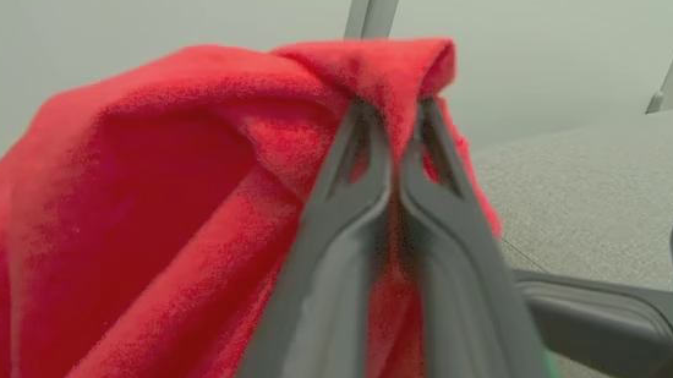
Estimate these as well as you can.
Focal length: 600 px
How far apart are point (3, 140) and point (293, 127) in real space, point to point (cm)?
58.6 cm
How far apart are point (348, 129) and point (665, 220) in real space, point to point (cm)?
55.4 cm
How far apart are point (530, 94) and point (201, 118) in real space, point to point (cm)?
107.5 cm
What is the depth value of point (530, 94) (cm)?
109.4 cm
